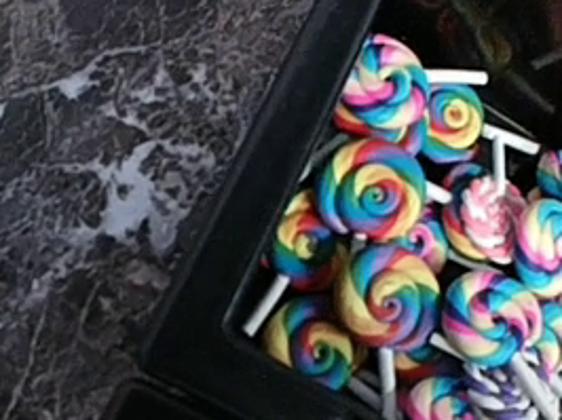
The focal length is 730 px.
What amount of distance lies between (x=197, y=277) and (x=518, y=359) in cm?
9.6

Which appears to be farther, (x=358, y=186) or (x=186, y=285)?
(x=358, y=186)

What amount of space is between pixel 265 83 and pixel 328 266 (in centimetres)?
5.4

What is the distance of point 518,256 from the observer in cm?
17.7

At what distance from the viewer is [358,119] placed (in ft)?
0.58

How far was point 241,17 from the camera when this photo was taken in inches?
7.76

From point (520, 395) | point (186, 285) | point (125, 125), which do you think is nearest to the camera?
point (186, 285)

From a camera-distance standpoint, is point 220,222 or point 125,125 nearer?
point 220,222

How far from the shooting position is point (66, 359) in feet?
0.55

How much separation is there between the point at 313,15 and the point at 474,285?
3.36 inches

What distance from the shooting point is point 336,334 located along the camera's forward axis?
0.563 ft

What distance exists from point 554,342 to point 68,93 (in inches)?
5.51

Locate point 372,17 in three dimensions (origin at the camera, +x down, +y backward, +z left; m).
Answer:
(-0.032, -0.117, -0.016)

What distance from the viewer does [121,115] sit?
0.604 ft

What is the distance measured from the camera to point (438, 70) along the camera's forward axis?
184mm

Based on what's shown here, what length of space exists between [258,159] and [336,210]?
6.9 centimetres

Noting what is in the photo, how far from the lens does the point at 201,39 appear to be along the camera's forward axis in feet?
0.63

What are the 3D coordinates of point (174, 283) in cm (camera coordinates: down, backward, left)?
(1.0, -10.0, 1.5)

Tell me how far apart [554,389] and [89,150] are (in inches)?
5.31

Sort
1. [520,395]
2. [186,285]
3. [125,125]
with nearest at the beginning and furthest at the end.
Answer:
[186,285] → [520,395] → [125,125]

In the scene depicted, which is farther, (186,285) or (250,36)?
(250,36)

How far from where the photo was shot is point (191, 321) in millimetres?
98

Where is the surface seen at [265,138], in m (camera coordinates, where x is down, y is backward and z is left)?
(-0.011, -0.107, 0.002)
